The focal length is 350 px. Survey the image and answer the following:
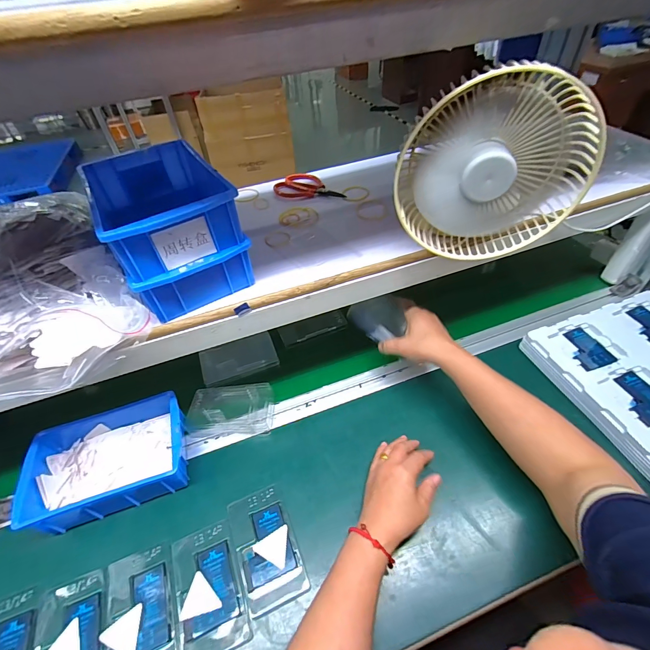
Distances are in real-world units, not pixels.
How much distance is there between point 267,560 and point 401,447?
0.217 meters

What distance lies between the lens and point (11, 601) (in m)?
0.412

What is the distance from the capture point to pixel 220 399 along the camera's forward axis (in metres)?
0.571

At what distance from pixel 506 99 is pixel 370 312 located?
354 millimetres

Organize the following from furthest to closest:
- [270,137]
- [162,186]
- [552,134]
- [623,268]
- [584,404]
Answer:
[270,137]
[623,268]
[584,404]
[162,186]
[552,134]

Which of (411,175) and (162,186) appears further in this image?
(162,186)

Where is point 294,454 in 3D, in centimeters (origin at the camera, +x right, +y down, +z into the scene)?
(-4.6, 19.2, 51.6)

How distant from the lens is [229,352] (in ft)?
2.084

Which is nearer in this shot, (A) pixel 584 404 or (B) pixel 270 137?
(A) pixel 584 404

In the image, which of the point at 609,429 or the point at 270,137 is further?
the point at 270,137

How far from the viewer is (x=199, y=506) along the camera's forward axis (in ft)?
1.563

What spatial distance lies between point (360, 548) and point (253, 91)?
99.59 inches

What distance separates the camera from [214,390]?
23.05 inches

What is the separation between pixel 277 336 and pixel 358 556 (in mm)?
391

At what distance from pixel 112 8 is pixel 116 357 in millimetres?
294

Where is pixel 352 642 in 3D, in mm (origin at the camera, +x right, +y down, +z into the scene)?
(26, 304, 333)

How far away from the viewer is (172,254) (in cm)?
35.3

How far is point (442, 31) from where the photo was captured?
0.945 ft

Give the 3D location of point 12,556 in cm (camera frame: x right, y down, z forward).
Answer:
(-41.0, 30.3, 45.7)

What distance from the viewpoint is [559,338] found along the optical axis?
1.941ft

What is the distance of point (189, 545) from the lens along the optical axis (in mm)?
439

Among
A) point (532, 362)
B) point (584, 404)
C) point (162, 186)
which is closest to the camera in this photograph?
point (162, 186)

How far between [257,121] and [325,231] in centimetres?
222.2
